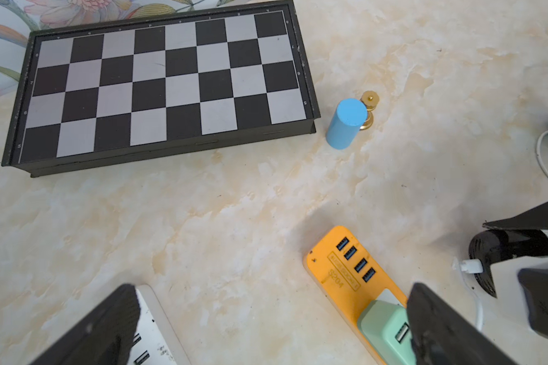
Find the gripper displacement, left-right and up-down in the camera view, that aligns it with the white power strip near (157, 358). -> left: 3.7 inches, down: 6.2 inches
how far should the hand go to the side and up or down to be in front of the chessboard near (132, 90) -> left: 6.0 inches, up: 0.0 inches
How big is the sideways gap from the hand to the blue cylinder, and which way? -> right: 2.9 inches
find the forward offset of the white power strip near (157, 358) from the fingertips along the gripper's axis -> 2.5 inches
how far ahead of the gripper tips is the blue cylinder along its axis -> 7.3 inches
